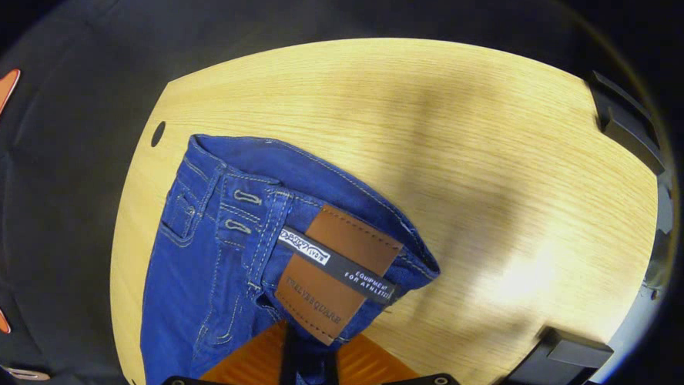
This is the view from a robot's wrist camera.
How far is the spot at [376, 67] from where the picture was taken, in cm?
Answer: 17.9 cm
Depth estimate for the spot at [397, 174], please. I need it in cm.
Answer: 14.9 cm
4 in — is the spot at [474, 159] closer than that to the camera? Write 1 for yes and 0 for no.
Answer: 0
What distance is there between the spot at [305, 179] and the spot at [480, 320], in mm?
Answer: 152 mm
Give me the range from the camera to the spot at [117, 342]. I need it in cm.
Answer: 29.4 cm
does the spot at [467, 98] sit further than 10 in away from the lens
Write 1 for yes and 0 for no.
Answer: 0
